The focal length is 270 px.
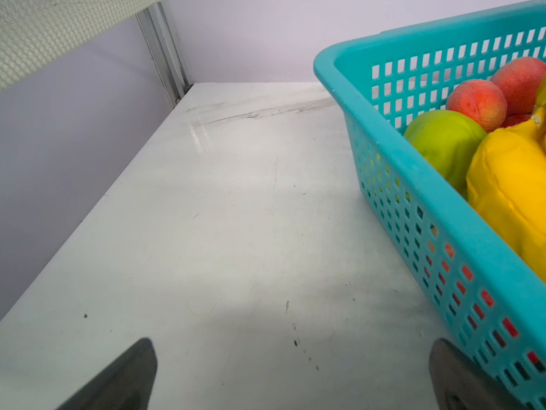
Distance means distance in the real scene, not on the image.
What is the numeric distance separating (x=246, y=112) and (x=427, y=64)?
0.709 feet

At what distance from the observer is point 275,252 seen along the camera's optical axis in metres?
0.210

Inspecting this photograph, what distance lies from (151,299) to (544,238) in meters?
0.220

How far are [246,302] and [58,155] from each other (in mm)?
246

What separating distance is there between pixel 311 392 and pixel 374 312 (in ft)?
0.188

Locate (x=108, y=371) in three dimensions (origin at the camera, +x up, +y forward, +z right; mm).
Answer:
(-44, 82, -46)

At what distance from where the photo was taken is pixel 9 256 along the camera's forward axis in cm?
25.7

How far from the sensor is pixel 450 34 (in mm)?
191

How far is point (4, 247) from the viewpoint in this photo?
25.3 centimetres

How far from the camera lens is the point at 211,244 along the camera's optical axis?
8.88 inches

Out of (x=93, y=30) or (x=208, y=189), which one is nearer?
(x=93, y=30)

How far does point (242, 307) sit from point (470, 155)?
0.171 m

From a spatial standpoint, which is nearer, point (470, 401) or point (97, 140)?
point (470, 401)

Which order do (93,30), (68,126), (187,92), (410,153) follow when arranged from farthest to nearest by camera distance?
(187,92) → (68,126) → (93,30) → (410,153)

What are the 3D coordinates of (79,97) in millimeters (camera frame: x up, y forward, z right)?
(108, 309, -206)

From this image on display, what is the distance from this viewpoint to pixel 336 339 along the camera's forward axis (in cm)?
16.3

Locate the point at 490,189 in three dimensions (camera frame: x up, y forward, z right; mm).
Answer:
(6, 104, 89)

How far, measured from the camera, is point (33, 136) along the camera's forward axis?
0.883 ft

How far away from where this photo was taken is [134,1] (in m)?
0.192

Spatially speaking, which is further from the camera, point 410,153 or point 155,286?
point 155,286

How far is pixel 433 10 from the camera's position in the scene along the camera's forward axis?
0.314m

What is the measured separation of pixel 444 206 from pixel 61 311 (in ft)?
0.833

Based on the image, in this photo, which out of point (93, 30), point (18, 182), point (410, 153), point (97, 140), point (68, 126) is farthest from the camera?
point (97, 140)
